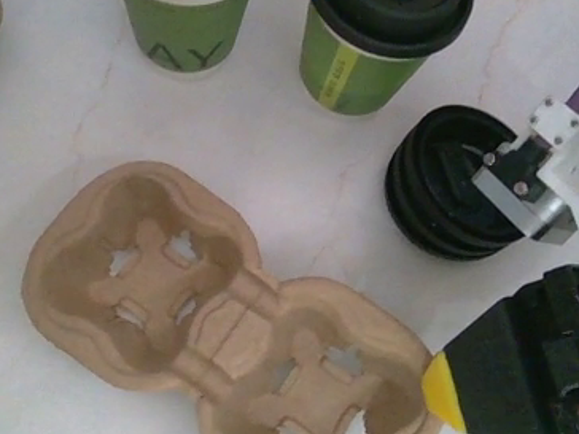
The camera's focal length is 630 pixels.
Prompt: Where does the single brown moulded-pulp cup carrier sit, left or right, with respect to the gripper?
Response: Left, judging by the image.

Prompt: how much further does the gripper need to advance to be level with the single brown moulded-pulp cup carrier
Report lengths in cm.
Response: It's 17.6 cm.

